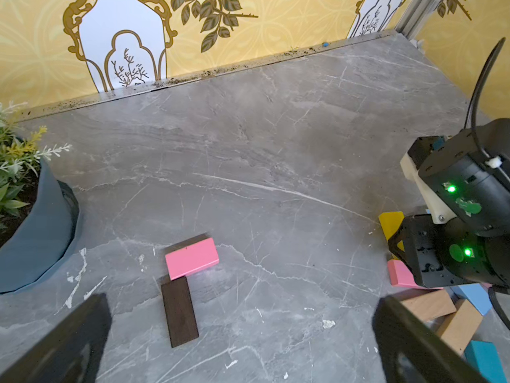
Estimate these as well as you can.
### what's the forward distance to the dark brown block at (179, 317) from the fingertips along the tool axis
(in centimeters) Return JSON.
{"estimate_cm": 13.3}

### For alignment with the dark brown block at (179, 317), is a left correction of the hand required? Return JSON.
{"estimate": true}

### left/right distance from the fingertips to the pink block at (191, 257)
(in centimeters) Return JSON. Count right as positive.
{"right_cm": -5.3}

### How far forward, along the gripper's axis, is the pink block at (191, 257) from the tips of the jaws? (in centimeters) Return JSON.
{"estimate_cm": 18.4}

